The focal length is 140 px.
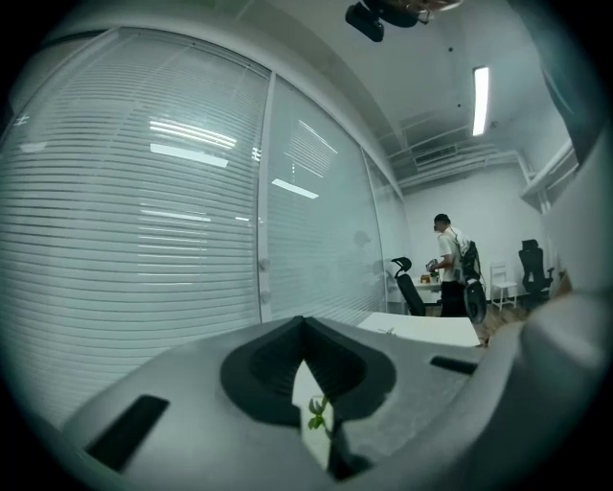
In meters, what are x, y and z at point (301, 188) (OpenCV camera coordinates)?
(-0.020, -0.246, 0.596)

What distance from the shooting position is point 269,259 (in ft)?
1.489

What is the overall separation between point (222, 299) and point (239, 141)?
20.97 inches

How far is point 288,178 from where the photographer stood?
21.91 inches

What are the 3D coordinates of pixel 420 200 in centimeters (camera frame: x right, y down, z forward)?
(248.8, -97.6, 260.0)

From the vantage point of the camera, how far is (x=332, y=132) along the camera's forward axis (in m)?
0.915

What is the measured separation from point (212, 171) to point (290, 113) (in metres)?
0.599

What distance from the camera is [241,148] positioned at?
1.425ft

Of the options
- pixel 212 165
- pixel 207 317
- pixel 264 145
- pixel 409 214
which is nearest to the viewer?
pixel 207 317

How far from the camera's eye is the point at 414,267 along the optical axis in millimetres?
2564

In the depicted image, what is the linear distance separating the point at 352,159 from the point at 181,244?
49.82 inches

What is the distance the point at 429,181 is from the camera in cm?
246.3

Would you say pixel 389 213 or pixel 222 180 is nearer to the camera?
pixel 222 180

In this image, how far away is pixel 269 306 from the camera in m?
0.412

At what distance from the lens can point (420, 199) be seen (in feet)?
8.488

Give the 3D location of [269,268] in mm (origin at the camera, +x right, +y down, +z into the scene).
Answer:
(-116, 72, 450)

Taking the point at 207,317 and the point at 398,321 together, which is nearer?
the point at 207,317

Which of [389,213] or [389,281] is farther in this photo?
[389,213]

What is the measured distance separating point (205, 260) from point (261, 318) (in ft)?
0.764

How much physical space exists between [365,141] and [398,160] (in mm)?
1617

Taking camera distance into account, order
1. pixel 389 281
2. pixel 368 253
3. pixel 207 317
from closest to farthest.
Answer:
1. pixel 207 317
2. pixel 368 253
3. pixel 389 281

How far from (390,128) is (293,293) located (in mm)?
2989

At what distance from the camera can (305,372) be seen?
390mm
